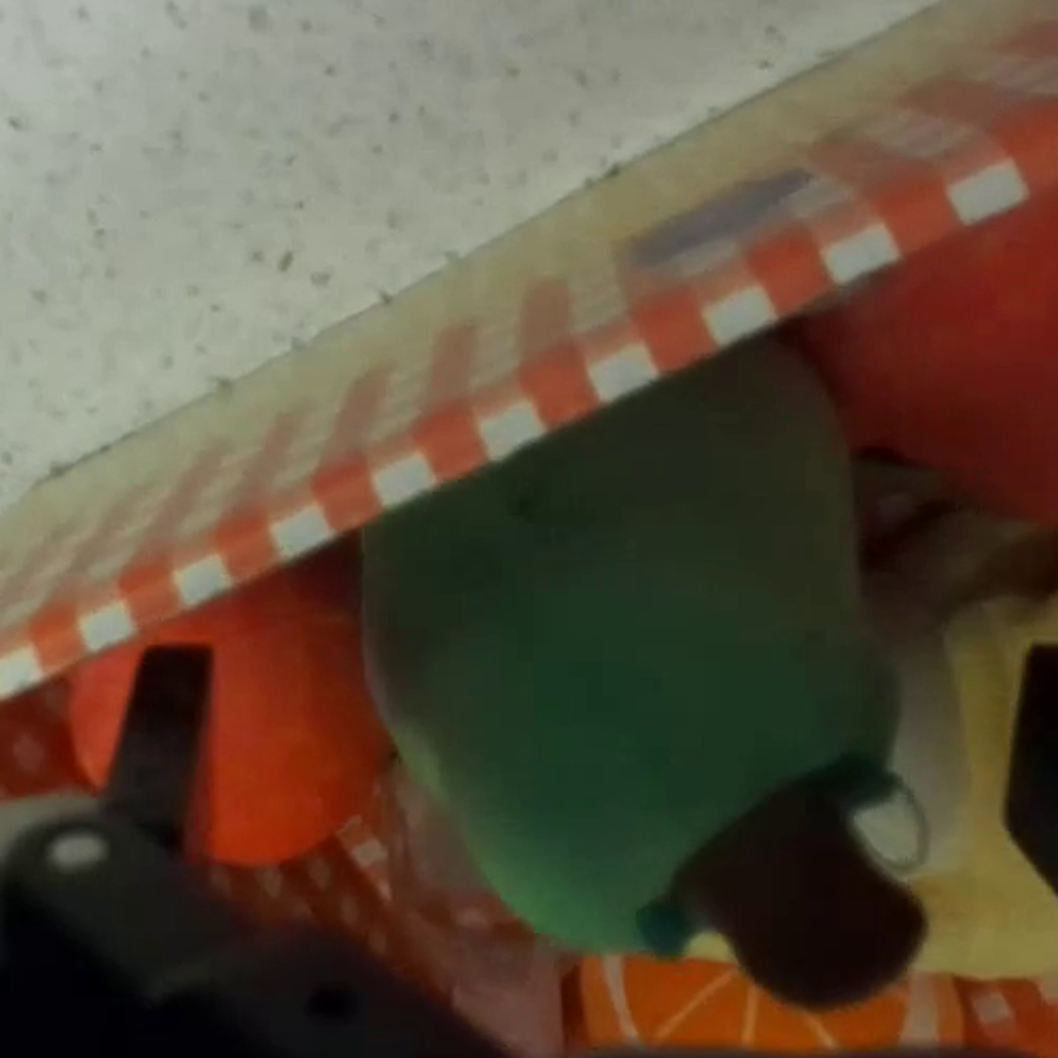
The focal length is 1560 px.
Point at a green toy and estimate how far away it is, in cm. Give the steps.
Position in the image: (615, 635)
Edge pixels: (402, 753), (882, 657)
Size in the image = sqrt((882 - 402)^2 + (753 - 657)^2) = 490 px
True size: about 5.2 cm
Depth = focal length * true size / size in the image = 1560 * 5.2 / 490 = 16.6 cm
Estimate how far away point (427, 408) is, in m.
0.143
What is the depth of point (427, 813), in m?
0.261
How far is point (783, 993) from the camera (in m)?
0.134
